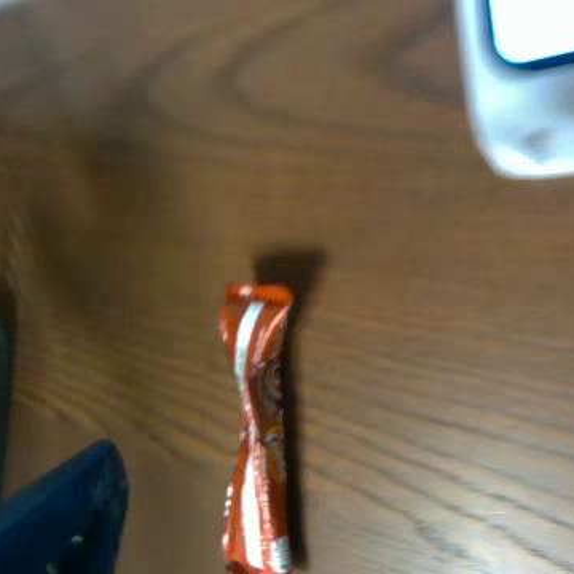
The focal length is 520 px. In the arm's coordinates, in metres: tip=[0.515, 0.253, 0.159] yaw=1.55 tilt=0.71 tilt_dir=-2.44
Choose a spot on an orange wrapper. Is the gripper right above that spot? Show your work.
Orange wrapper: pixel (254, 311)
Where the gripper would land: (524, 389)
Offset right in the image: about -0.126 m
Offset up in the image: about 0.036 m
Image right, in the arm's axes = (cos(yaw), sin(yaw)) = (cos(1.55), sin(1.55)) = (0.021, 1.000)
Image up, in the arm's axes = (-sin(yaw), cos(yaw)) = (-1.000, 0.021)
Move = offset right * image right + offset up * image up = -0.126 * (0.021, 1.000) + 0.036 * (-1.000, 0.021) = (-0.039, -0.125) m
New position = tip + move = (0.515, 0.253) + (-0.039, -0.125) = (0.476, 0.128) m
Distance to move = sqrt((-0.039)^2 + (-0.125)^2) = 0.131 m
Lined up (within 0.02 m)? 0.131 >= 0.02, so no
